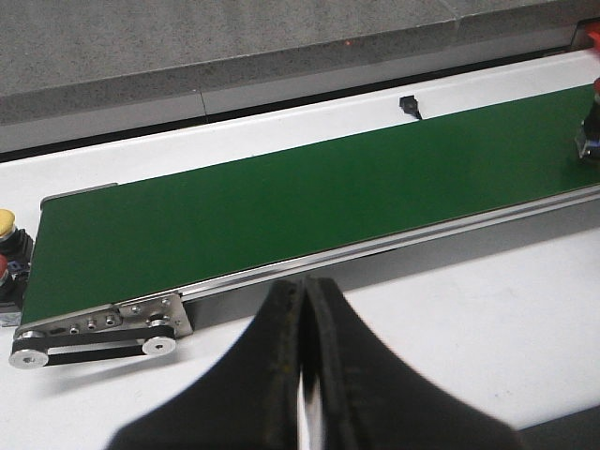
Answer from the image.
Tell me how far into the scene the surface at (404,52) sits, measured from the camera. 659mm
Tell me how far into the scene the surface at (72,21) sits, measured from the camera. 712mm
Tell me how far into the scene the surface at (201,52) sits, measured from the camera. 615mm
Tell me how far into the scene the surface at (224,183) sits, measured from the camera. 475mm
Tell me how far into the scene the surface at (428,375) sits, measured from the camera. 393mm
Tell me how far into the scene the surface at (397,153) sits, measured from the camera. 487mm
Give me the range from the camera to the surface at (400,277). 463mm
